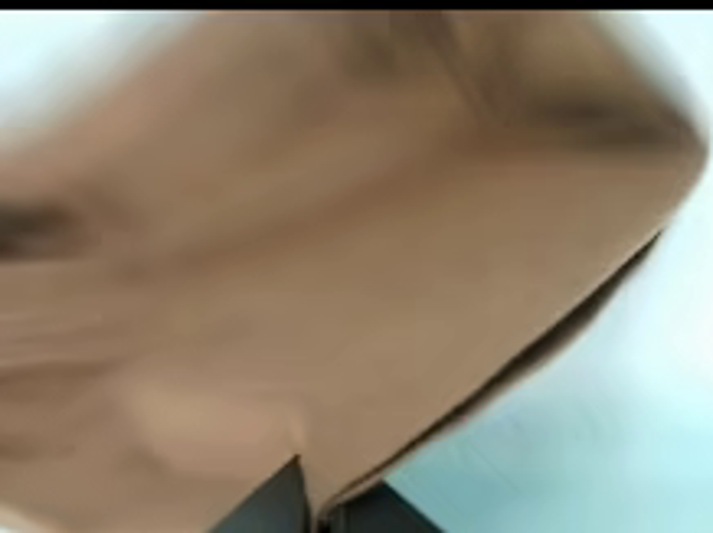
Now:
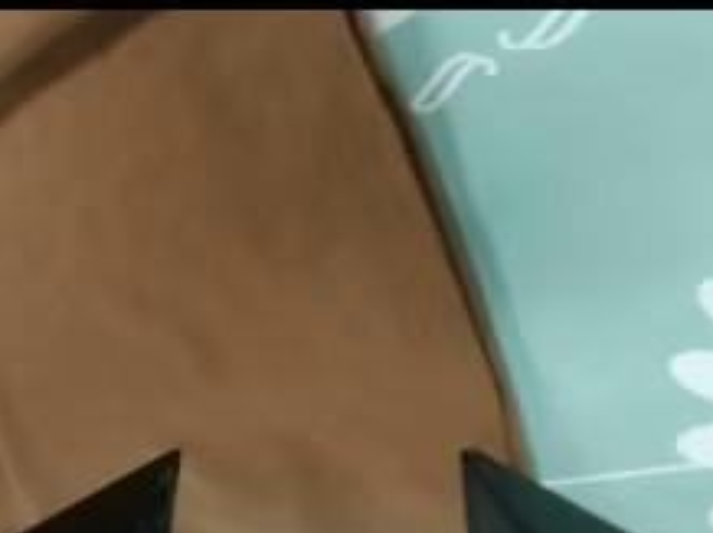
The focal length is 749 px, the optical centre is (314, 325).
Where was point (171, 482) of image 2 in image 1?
on the gripper
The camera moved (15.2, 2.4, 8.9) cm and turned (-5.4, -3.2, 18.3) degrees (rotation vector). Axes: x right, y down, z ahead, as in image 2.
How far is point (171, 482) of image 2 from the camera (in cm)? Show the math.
Match in image 1: it moves with the camera, so can't triangulate
Depth by eye ≈ 18.4 cm
